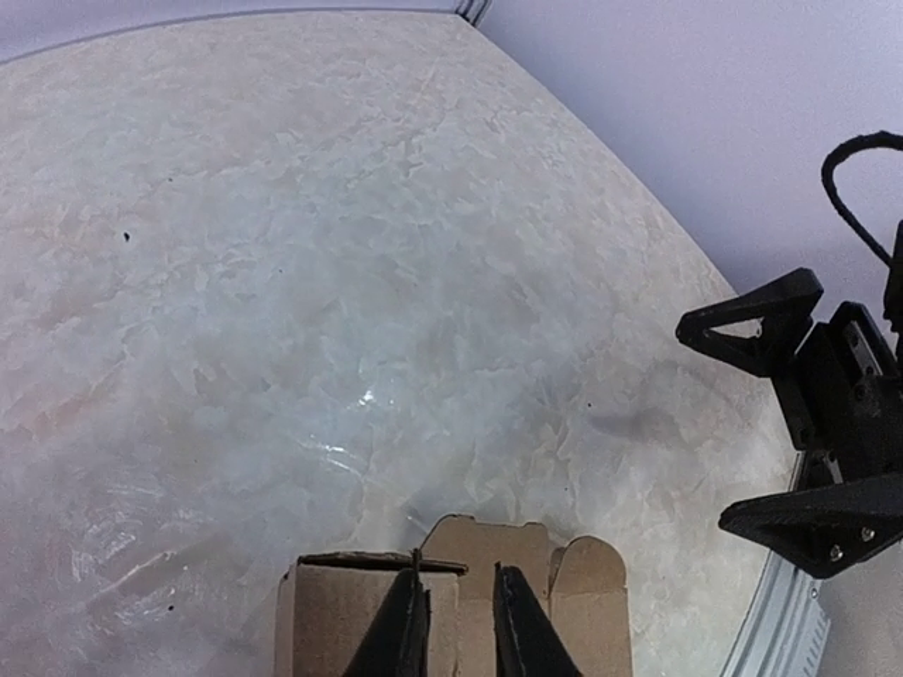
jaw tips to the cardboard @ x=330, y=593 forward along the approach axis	1.7cm.
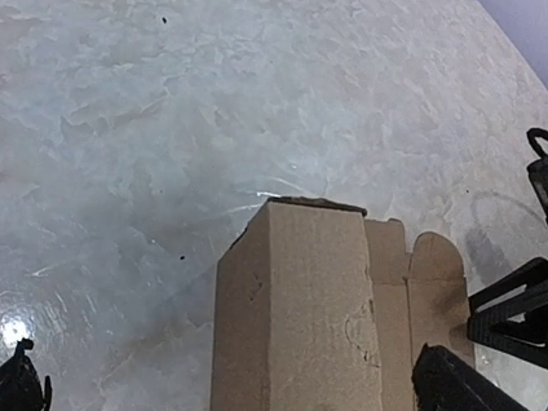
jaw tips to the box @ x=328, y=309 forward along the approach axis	6.6cm.
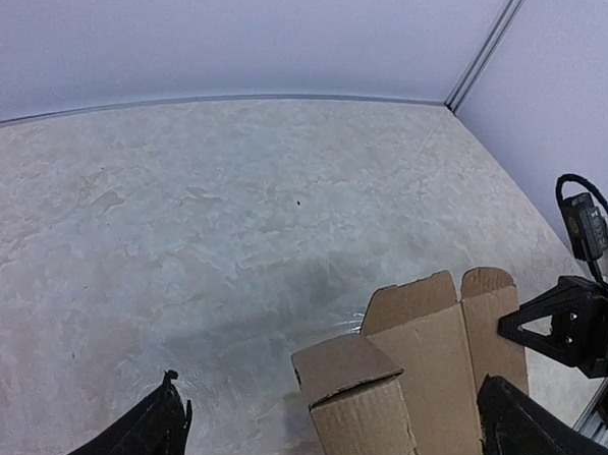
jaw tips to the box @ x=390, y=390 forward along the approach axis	4.9cm.
